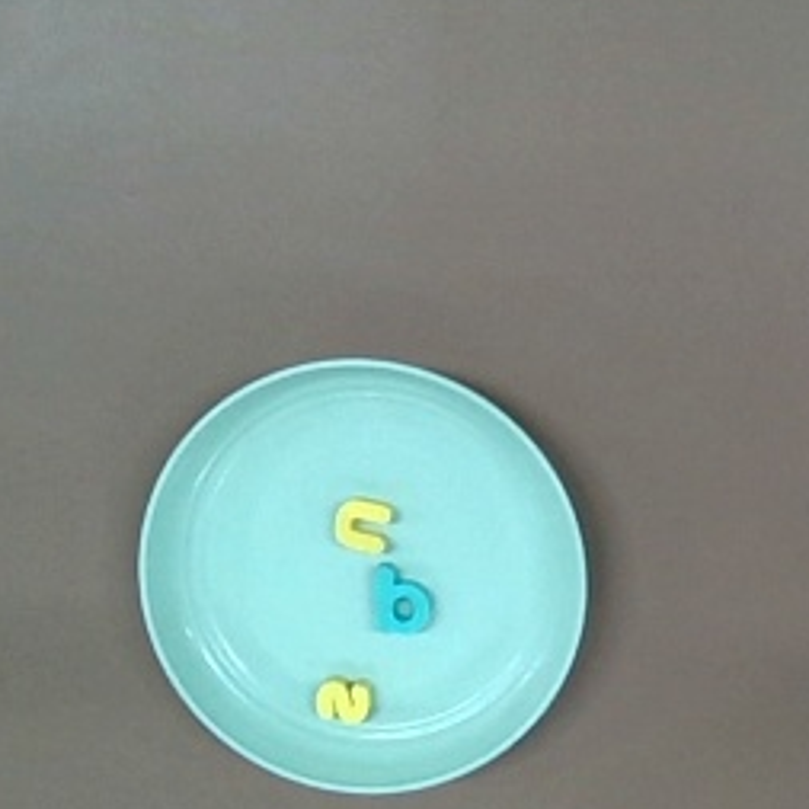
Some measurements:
What's the minimum gripper opening that fits around the blue plate?
=> 19.7 cm.
How far is the blue plate from me, looking through this camera?
=> 57.1 cm.
